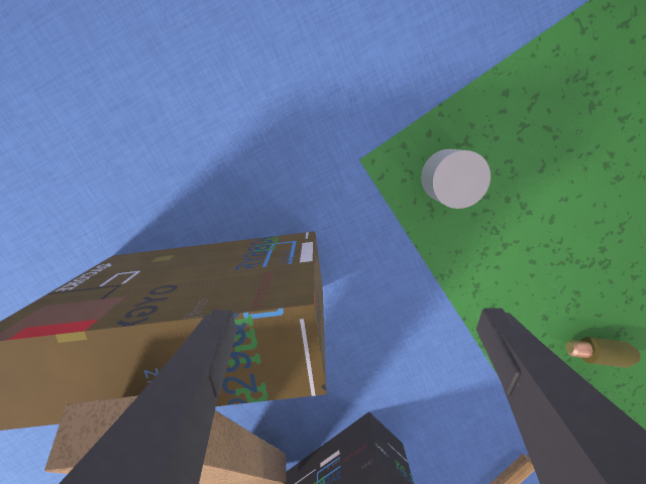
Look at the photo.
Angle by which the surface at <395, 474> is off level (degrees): 90°
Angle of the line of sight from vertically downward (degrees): 17°
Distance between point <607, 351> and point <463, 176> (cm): 16.8 centimetres
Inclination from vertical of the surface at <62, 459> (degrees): 37°
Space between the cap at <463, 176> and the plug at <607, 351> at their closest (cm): 13.6 centimetres
